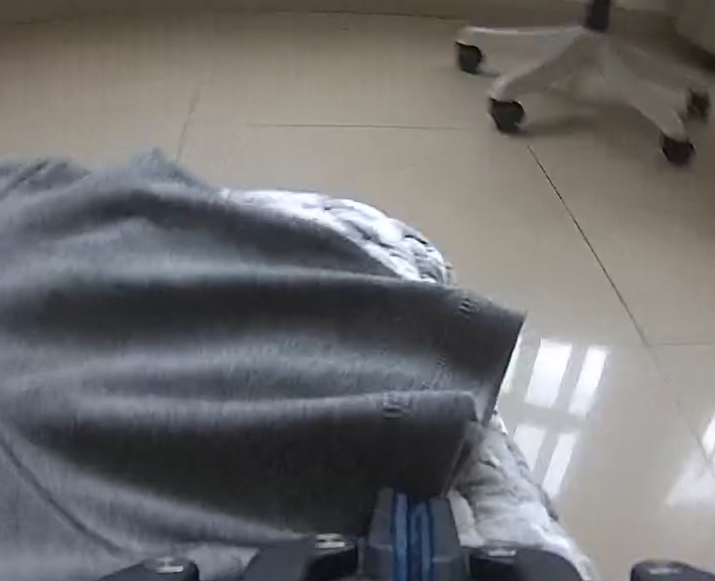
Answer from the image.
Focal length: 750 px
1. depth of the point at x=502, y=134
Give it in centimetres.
135.9
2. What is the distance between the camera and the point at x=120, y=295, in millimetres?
222
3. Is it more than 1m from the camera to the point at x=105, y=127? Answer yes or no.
yes
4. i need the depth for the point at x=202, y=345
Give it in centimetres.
21.8
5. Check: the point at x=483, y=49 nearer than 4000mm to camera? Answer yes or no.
yes
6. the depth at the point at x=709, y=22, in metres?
1.791
